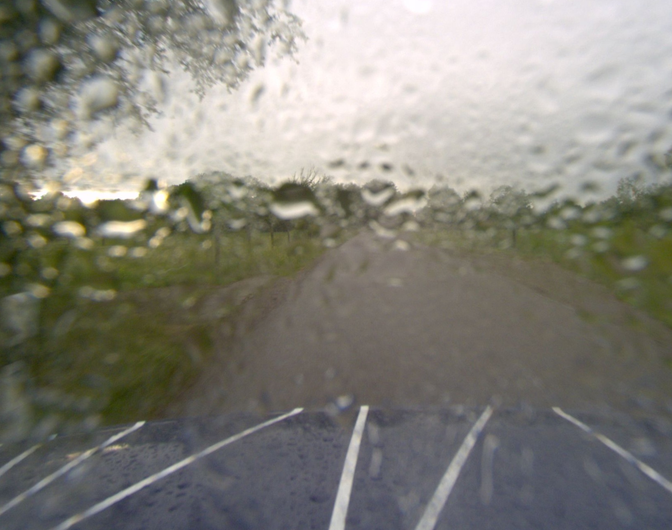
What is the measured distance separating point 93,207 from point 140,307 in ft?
13.4

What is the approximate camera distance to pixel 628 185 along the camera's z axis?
6907cm

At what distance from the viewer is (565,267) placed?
10.2 meters

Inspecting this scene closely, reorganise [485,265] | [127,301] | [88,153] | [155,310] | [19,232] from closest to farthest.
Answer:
[19,232] < [88,153] < [155,310] < [127,301] < [485,265]

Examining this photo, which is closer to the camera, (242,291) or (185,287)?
(242,291)

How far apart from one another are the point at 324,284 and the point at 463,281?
340cm

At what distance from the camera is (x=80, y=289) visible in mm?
9291

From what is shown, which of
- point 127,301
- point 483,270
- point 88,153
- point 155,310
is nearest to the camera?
point 88,153

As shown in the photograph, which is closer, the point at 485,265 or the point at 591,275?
the point at 591,275

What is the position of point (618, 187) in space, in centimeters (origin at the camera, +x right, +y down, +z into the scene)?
(5648, -1529, 6849)

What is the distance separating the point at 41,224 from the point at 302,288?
565cm

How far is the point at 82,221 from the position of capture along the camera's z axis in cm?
407

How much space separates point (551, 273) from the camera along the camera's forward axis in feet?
32.3

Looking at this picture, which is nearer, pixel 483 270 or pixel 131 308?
pixel 131 308

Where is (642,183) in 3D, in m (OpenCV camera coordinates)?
(60.28, -15.82, 67.05)

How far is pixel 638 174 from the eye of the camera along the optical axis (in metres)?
66.7

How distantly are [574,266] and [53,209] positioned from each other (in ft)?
36.1

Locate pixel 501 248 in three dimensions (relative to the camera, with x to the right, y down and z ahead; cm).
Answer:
(701, -71, 1513)

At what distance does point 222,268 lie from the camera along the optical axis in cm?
1058

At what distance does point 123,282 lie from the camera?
9.80 meters

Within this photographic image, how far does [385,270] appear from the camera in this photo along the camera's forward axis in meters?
10.7

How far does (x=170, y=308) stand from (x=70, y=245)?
384cm

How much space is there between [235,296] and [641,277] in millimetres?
8227
